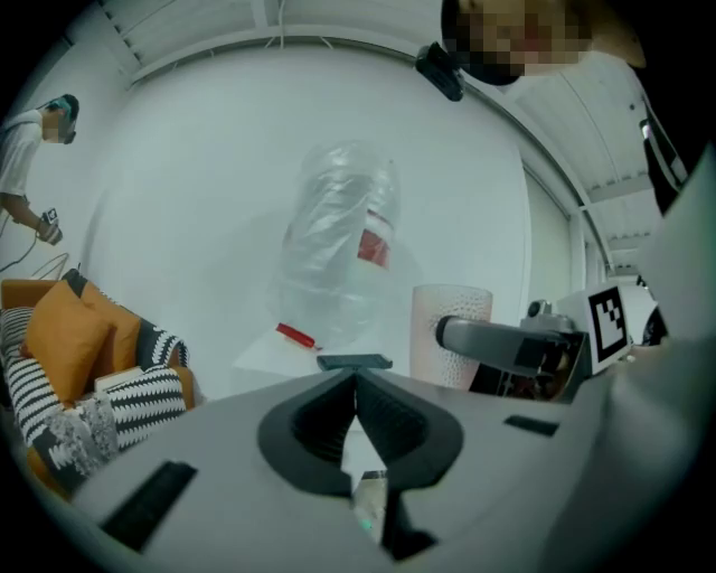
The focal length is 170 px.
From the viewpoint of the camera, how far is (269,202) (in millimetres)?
400

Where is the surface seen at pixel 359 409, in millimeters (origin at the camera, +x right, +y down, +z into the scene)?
(2, 81, 97)

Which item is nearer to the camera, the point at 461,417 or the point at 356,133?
the point at 461,417

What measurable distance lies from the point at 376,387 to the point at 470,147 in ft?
3.164

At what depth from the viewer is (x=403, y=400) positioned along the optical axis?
63mm

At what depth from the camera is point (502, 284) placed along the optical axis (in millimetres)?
598

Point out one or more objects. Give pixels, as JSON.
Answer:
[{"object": "cup", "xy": [430, 364]}]

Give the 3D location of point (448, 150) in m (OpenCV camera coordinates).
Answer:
(0.373, -0.557, 0.533)

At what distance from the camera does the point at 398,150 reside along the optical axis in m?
0.509

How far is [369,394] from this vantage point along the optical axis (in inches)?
3.36

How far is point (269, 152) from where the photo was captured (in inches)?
15.98

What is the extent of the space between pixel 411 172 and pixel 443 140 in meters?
0.270

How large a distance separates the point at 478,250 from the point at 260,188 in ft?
2.540

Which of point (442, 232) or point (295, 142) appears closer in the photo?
point (295, 142)

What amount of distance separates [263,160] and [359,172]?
1.120 ft

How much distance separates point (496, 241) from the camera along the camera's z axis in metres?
0.578

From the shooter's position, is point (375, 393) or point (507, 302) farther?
point (507, 302)

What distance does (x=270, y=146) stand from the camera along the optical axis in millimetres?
406
